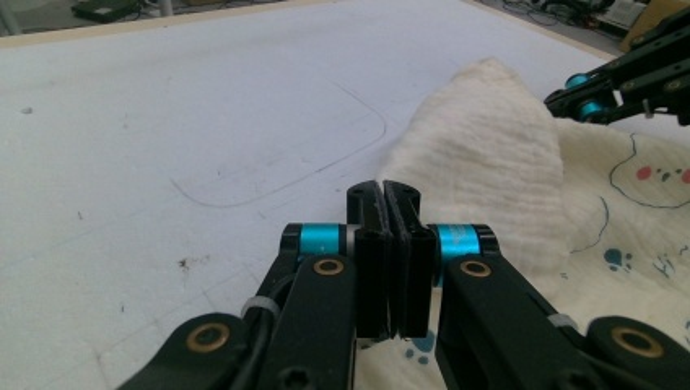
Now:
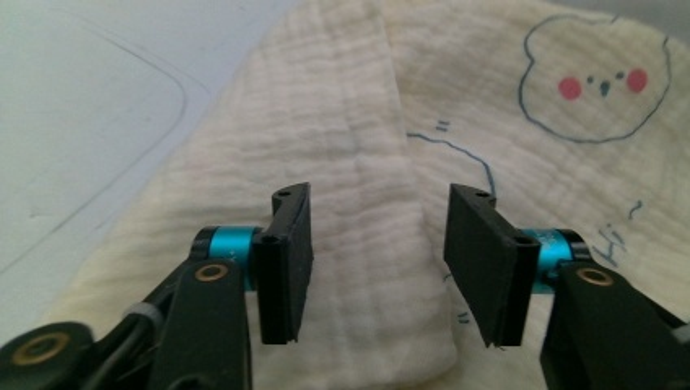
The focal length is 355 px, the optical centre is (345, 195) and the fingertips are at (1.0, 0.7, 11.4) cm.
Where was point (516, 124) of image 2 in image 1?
[604, 184]
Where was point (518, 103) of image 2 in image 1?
[609, 174]
